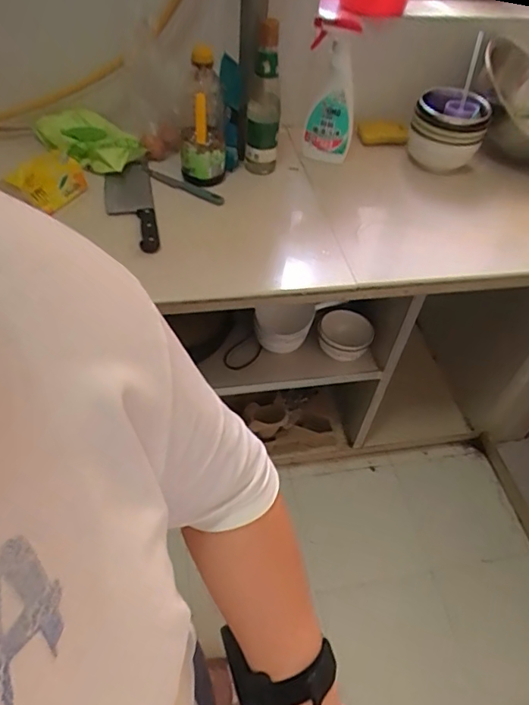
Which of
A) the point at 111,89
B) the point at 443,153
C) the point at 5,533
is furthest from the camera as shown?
the point at 443,153

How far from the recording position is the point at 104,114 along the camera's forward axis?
1019mm

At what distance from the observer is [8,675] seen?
0.173m

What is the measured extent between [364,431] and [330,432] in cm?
11.9

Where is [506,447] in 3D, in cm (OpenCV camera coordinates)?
(69.2, 27.2, 144.9)

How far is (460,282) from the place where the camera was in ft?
2.855

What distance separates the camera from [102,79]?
98.8 cm

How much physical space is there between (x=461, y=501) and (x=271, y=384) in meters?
0.732

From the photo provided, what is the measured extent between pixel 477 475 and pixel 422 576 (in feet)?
1.240

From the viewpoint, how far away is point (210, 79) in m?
0.863

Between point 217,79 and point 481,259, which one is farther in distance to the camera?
point 481,259

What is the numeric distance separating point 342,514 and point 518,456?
0.539 m

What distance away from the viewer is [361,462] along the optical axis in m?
1.495

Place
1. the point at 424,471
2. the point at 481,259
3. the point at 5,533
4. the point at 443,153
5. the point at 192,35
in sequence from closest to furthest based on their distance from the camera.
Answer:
1. the point at 5,533
2. the point at 192,35
3. the point at 443,153
4. the point at 481,259
5. the point at 424,471

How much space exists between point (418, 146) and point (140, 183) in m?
0.631

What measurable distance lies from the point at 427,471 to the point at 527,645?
481 millimetres

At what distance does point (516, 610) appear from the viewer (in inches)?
49.76

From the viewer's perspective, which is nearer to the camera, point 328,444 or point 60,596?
point 60,596

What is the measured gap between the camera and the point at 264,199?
1043 millimetres

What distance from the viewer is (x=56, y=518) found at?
19.2cm

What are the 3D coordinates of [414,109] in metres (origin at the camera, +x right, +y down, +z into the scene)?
(0.303, -0.489, 1.021)

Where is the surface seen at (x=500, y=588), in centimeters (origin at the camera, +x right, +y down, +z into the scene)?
(60.8, 60.8, 130.6)

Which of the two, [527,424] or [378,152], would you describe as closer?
[378,152]
